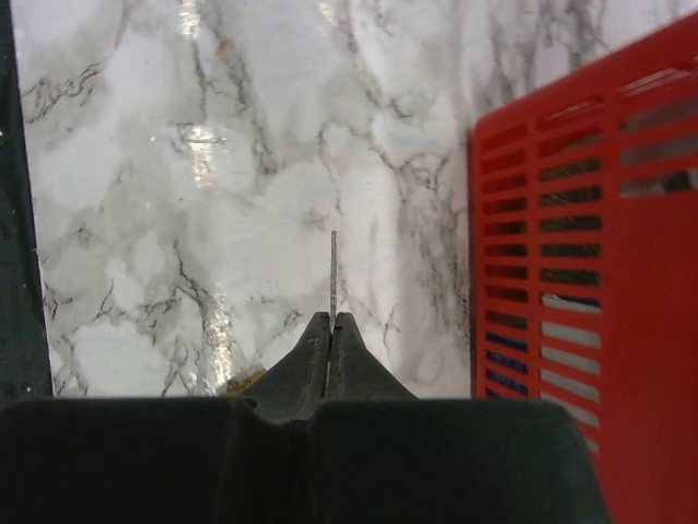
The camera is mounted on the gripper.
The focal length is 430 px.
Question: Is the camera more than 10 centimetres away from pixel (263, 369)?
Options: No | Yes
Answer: Yes

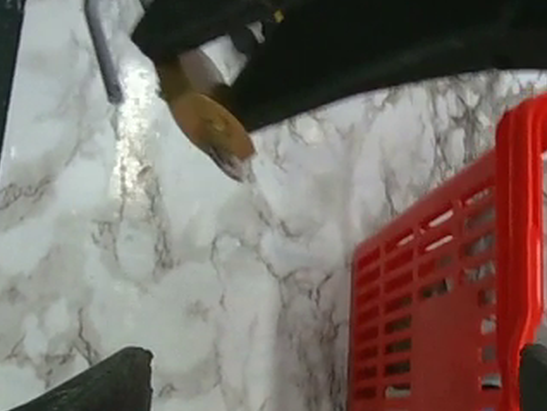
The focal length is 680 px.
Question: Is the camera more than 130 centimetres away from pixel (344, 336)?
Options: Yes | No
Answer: No

